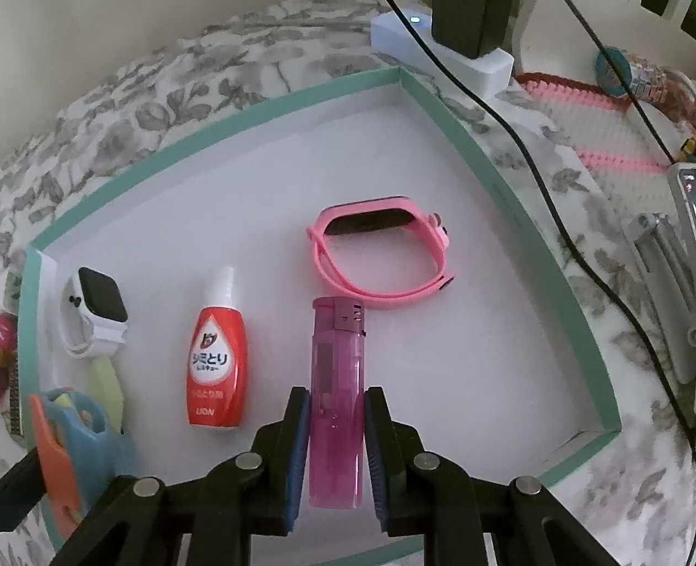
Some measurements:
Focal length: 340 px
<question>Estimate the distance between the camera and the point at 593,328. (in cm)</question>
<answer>14.0</answer>
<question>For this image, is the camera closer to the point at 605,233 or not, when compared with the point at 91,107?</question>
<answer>yes</answer>
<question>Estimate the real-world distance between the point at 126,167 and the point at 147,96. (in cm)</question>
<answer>10.4</answer>
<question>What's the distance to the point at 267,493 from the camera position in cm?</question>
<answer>6.7</answer>
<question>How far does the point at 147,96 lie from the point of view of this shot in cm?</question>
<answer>25.6</answer>
